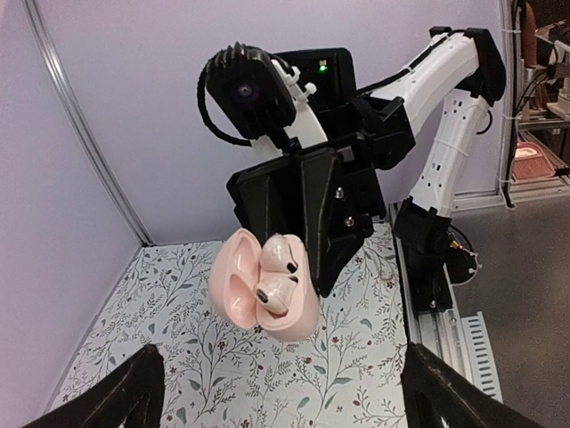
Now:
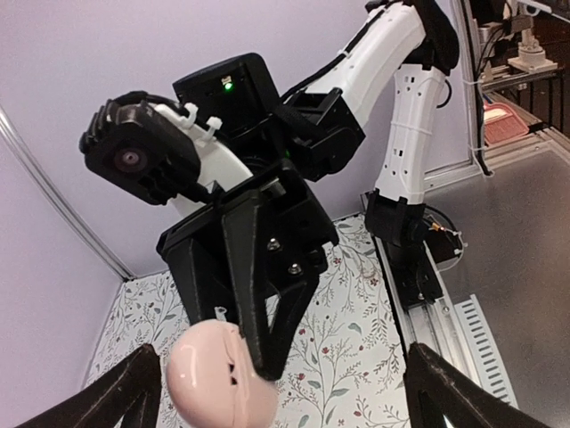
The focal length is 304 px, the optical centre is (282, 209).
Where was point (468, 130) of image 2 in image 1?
[499, 162]
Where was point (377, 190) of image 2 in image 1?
[410, 197]
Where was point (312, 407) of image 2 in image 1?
[314, 391]
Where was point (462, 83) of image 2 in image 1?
[501, 116]
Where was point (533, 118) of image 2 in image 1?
[561, 162]
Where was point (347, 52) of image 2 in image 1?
[411, 68]
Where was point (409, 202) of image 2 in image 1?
[438, 213]
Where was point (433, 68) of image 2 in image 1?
[480, 96]
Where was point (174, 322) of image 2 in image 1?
[189, 291]
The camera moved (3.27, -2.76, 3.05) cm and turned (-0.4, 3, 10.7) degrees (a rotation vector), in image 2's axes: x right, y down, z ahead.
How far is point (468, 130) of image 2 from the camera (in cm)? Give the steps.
Match in image 1: (499, 162)
Lens distortion: too large to triangulate
Depth by eye ≈ 56.3 cm
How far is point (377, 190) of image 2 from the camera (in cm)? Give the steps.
Match in image 1: (410, 197)
Lens distortion: too large to triangulate
Depth by eye ≈ 42.0 cm
